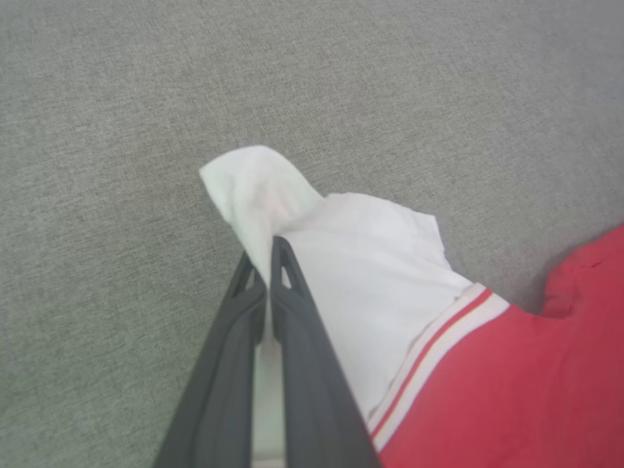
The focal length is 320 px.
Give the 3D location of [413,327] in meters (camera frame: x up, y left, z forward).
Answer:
(-0.046, -0.050, 0.165)

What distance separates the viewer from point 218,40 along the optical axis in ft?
0.581

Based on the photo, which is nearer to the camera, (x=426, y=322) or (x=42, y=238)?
(x=42, y=238)

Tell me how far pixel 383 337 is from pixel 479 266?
8.0 centimetres

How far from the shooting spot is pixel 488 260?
200 mm

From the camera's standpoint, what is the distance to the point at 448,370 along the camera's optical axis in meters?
0.169

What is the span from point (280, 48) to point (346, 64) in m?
0.042

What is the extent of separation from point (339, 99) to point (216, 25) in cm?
8.6

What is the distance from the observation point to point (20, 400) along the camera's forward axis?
115 millimetres

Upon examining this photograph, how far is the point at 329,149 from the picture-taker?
0.592 feet

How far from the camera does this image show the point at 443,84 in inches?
8.68

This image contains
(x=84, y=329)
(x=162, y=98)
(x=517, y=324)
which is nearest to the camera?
(x=84, y=329)

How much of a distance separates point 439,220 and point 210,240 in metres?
0.130

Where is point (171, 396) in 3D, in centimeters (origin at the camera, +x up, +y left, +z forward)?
(-7.0, 6.0, 13.4)

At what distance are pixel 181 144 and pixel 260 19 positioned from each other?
101 millimetres

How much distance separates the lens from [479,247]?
7.84 inches

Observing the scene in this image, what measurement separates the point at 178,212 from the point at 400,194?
0.122m

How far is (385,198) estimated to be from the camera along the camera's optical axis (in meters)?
0.184

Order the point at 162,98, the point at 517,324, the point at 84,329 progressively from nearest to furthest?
1. the point at 84,329
2. the point at 162,98
3. the point at 517,324

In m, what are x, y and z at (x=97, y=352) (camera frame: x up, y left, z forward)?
(-0.050, 0.091, 0.127)

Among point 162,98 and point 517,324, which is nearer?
point 162,98

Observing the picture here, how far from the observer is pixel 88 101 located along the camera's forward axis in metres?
0.147

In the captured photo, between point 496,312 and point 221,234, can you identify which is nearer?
point 221,234
